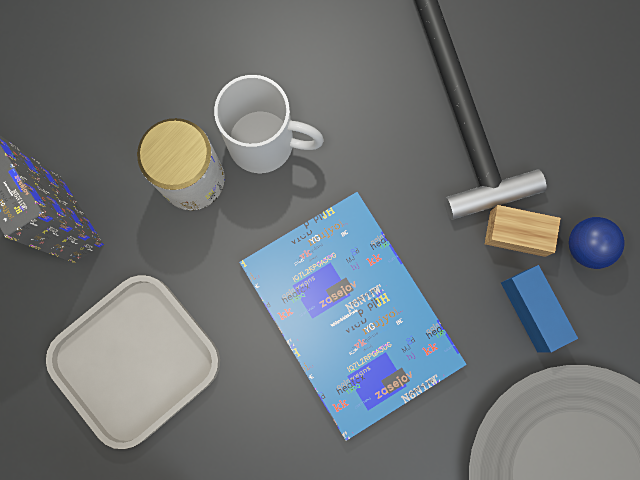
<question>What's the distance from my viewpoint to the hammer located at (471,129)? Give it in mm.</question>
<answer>~792 mm</answer>
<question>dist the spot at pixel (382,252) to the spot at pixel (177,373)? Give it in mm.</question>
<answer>~261 mm</answer>
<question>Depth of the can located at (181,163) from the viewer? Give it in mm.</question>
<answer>~697 mm</answer>
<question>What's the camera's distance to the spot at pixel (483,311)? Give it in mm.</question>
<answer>~784 mm</answer>
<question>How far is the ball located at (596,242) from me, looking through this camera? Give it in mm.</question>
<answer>~741 mm</answer>
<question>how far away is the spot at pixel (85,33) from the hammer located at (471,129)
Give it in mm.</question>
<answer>~468 mm</answer>
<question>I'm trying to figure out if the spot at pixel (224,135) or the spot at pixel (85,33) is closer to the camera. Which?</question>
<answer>the spot at pixel (224,135)</answer>
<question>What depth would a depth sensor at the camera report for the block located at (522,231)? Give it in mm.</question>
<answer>~764 mm</answer>
